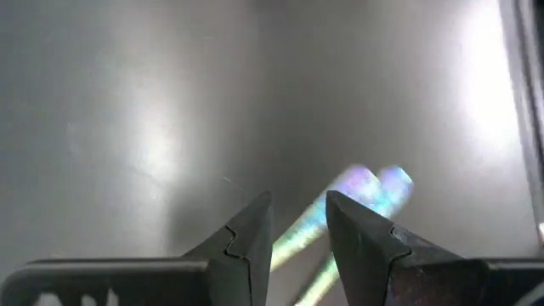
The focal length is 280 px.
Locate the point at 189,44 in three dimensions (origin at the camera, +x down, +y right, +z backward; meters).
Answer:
(-0.067, -0.051, -0.166)

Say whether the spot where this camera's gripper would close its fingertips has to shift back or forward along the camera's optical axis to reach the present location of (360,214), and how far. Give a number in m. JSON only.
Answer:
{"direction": "back", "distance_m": 0.028}

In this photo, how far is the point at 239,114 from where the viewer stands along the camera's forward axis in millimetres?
167

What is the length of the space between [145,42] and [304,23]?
0.10m

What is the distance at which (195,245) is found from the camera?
159 mm

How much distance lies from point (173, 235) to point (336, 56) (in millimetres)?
148

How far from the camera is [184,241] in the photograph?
0.16m

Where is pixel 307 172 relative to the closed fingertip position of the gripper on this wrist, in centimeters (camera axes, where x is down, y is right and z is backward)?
(-0.9, 1.0, -6.0)

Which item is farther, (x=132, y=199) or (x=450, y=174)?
(x=450, y=174)

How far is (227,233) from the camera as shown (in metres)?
0.07

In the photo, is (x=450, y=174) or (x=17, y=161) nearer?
(x=17, y=161)

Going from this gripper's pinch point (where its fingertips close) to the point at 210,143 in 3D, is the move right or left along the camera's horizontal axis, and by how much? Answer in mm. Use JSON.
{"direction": "left", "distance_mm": 48}

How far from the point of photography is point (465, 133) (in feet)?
0.61

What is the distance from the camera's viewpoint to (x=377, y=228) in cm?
7.2

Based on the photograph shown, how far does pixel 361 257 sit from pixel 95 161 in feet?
0.50

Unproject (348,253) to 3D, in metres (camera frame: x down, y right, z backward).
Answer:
(0.029, 0.022, -0.082)

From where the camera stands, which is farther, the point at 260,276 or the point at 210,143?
the point at 210,143

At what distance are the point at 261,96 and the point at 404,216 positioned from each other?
0.12m

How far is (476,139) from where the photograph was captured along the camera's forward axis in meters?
0.19

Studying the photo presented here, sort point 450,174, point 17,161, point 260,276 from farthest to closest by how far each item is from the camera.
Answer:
point 450,174 > point 17,161 > point 260,276

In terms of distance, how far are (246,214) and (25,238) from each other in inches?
5.74

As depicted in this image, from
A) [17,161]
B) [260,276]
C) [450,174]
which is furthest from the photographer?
[450,174]

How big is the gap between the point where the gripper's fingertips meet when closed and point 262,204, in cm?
2.5

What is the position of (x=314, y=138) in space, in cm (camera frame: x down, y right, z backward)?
(-1.1, 2.5, -17.2)

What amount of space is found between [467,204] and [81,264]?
0.21 meters

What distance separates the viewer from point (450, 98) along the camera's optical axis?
186mm

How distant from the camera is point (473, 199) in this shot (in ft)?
0.60
